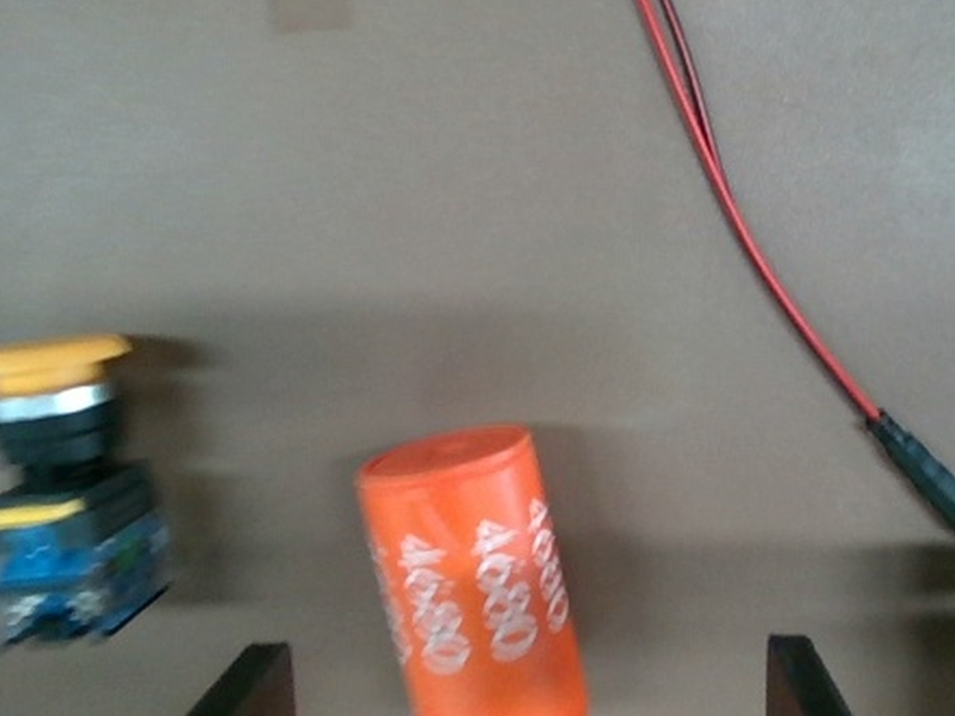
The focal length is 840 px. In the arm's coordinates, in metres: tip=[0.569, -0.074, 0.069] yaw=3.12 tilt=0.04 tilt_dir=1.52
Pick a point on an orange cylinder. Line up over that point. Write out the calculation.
Orange cylinder: pixel (476, 597)
Where the gripper would land: (546, 562)
Offset right in the image ≈ -0.017 m
Offset up in the image ≈ -0.005 m
Image right, in the arm's axes = (cos(yaw), sin(yaw)) = (cos(3.12), sin(3.12)) = (-1.000, 0.022)
Image up, in the arm's axes = (-sin(yaw), cos(yaw)) = (-0.022, -1.000)
Move = offset right × image right + offset up × image up = -0.017 × (-1.000, 0.022) + (-0.005) × (-0.022, -1.000) = (0.017, 0.005) m
New position = tip + move = (0.569, -0.074) + (0.017, 0.005) = (0.586, -0.069) m
Length of the move = √(0.017² + 0.005²) = 0.018 m
Lined up to begin with (within 0.02 m)? 0.018 < 0.02, so yes
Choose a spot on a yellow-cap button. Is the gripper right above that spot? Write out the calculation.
Yellow-cap button: pixel (55, 491)
Where the gripper would land: (546, 562)
Offset right in the image ≈ -0.126 m
Offset up in the image ≈ 0.020 m
Image right, in the arm's axes = (cos(yaw), sin(yaw)) = (cos(3.12), sin(3.12)) = (-1.000, 0.022)
Image up, in the arm's axes = (-sin(yaw), cos(yaw)) = (-0.022, -1.000)
Move = offset right × image right + offset up × image up = -0.126 × (-1.000, 0.022) + 0.020 × (-0.022, -1.000) = (0.126, -0.023) m
New position = tip + move = (0.569, -0.074) + (0.126, -0.023) = (0.695, -0.097) m
Length of the move = √(0.126² + (-0.023)²) = 0.128 m
Lined up (within 0.02 m)? 0.128 ≥ 0.02, so no
